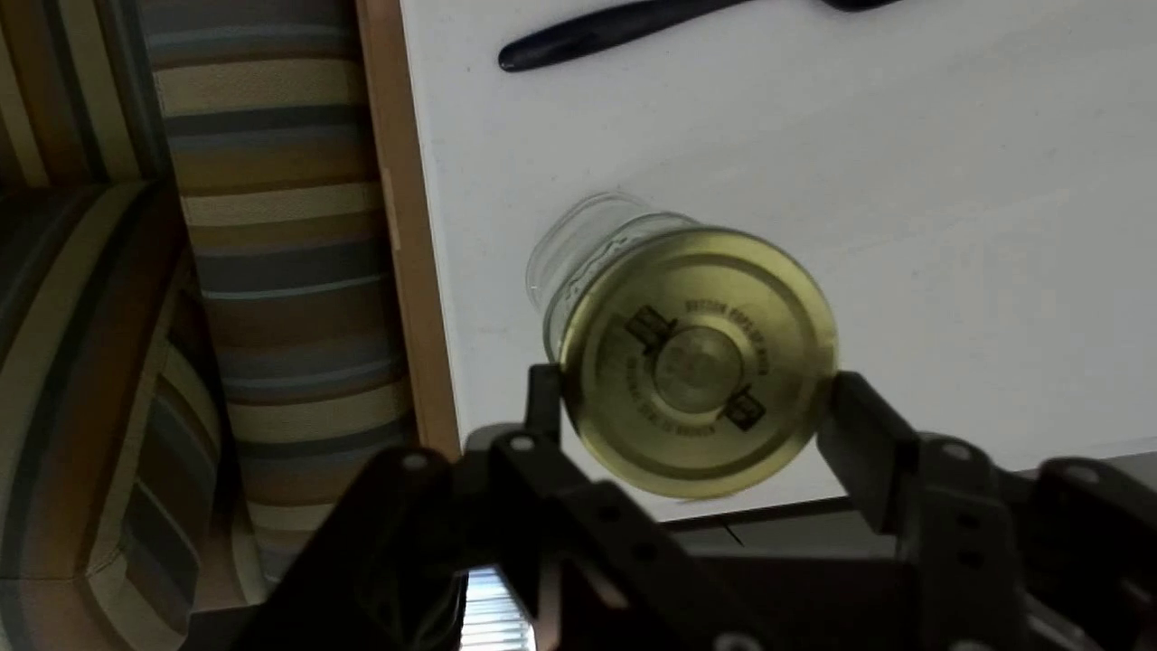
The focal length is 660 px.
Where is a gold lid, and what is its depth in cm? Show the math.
Position in the image: (697, 355)
Edges: (657, 493), (735, 232)
Size in pixels = sqrt((735 - 657)**2 + (493 - 232)**2) = 272 px
True size ~ 6.5 cm
Depth = focal length * true size / size in pixels = 660 * 6.5 / 272 = 15.8 cm
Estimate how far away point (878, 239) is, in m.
0.395
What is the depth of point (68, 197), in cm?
49.2
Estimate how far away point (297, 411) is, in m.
0.423
